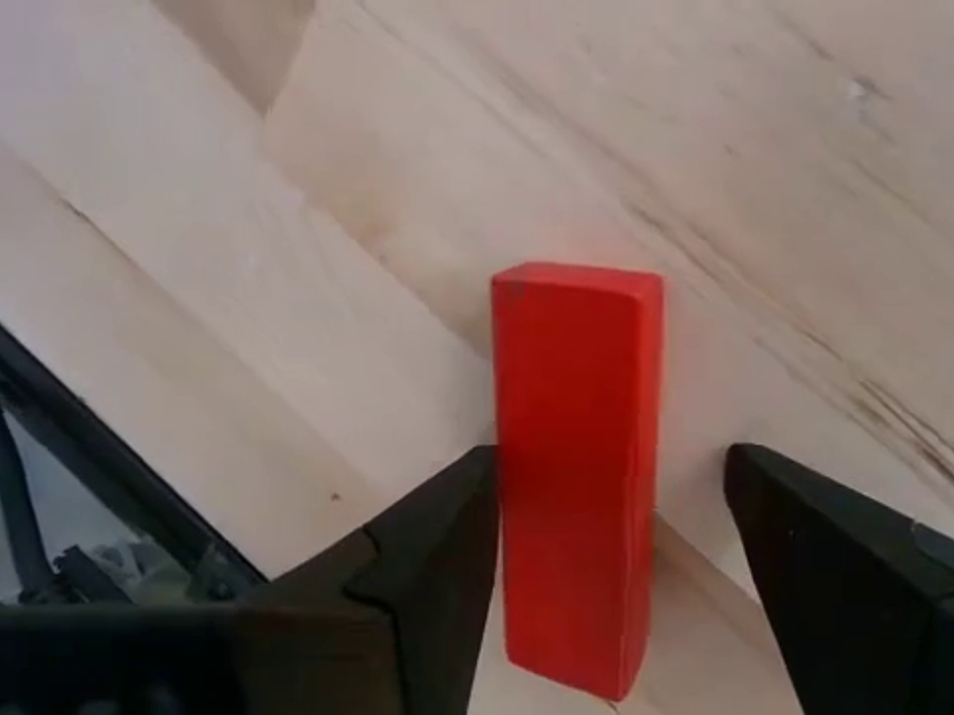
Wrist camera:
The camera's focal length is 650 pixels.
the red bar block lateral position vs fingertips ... left: 9mm
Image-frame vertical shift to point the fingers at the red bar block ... up
